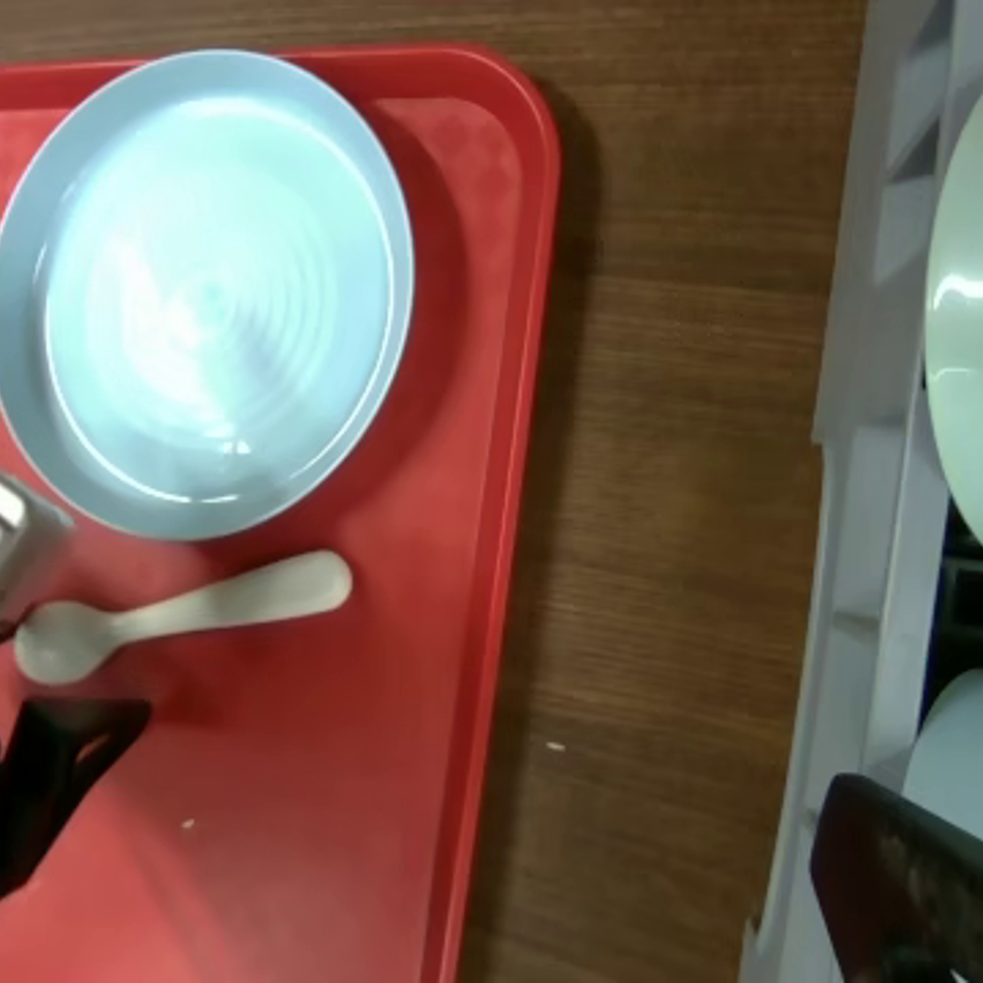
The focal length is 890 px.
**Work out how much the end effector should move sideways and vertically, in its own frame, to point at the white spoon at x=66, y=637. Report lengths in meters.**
Left by 0.132 m, then down by 0.131 m

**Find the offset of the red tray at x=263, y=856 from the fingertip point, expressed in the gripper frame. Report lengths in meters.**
Left by 0.049 m, then down by 0.194 m, then forward by 0.174 m

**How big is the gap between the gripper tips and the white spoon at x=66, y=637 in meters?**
0.293 m

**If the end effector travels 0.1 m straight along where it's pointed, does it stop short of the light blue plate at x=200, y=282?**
Yes

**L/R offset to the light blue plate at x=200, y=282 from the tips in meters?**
Left by 0.076 m

